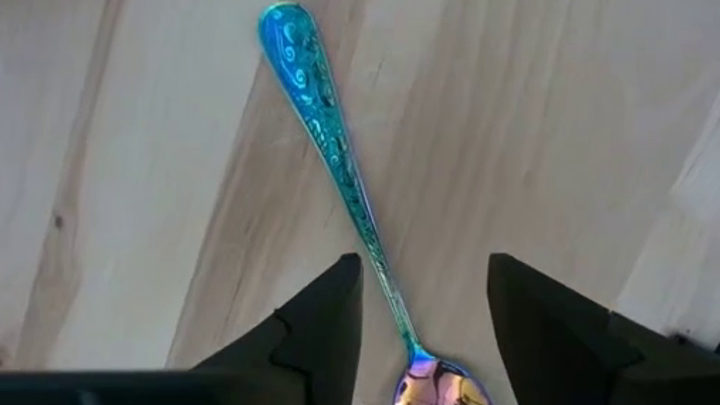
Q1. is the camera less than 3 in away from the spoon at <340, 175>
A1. nope

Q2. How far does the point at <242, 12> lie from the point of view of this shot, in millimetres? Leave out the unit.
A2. 137

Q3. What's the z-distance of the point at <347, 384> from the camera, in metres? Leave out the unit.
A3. 0.09

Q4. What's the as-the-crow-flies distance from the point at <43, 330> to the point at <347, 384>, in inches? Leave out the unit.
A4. 5

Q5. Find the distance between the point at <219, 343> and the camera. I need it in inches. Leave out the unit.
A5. 6

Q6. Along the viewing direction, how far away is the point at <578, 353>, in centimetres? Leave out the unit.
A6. 7

